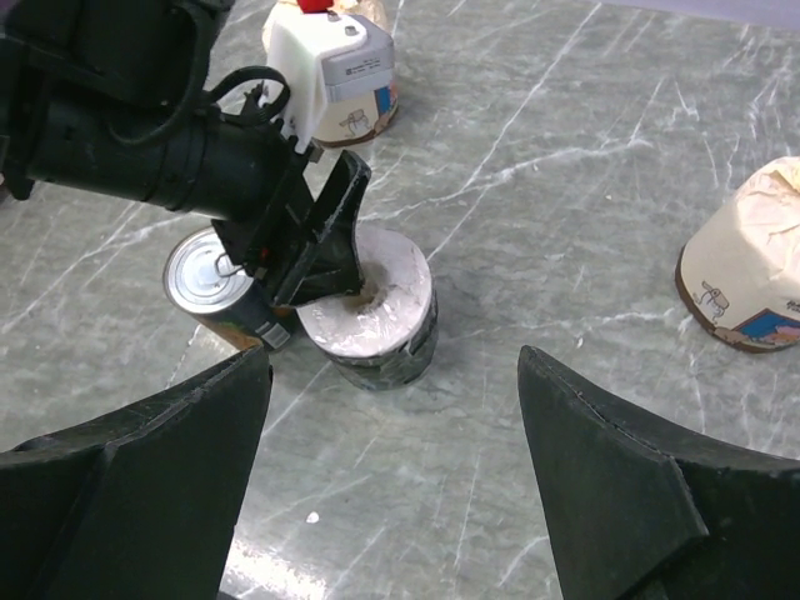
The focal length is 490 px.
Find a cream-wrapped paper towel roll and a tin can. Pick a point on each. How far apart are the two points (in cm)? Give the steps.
Cream-wrapped paper towel roll: at (738, 274), depth: about 34.9 cm
Tin can: at (213, 290), depth: about 35.7 cm
Offset across the image: about 37.9 cm
Depth offset = 35.7 - 34.9 = 0.8 cm
Total distance = sqrt(offset across the image^2 + depth offset^2) = sqrt(37.9^2 + 0.8^2) = 37.9 cm
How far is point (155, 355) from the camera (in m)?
0.46
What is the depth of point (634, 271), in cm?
44.3
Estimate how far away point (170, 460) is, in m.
0.09
